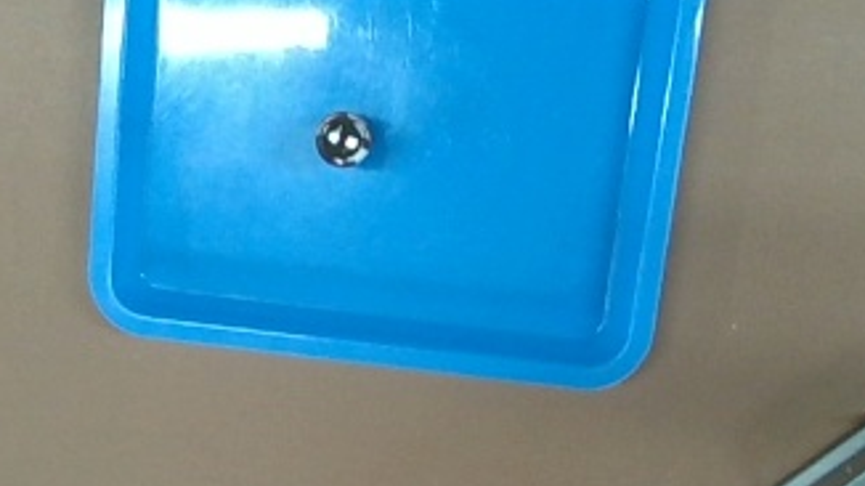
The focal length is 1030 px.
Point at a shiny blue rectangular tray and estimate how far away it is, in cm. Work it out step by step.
Location: (136, 248)
Opposite edges: (98, 98), (681, 163)
Size in the image = sqrt((681 - 98)^2 + (163 - 98)^2) = 587 px
True size ≈ 33.4 cm
Depth = focal length * true size / size in the image = 1030 * 33.4 / 587 = 58.6 cm
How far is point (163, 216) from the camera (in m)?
0.623
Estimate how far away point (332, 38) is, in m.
0.602
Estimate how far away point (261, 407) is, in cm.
64.0
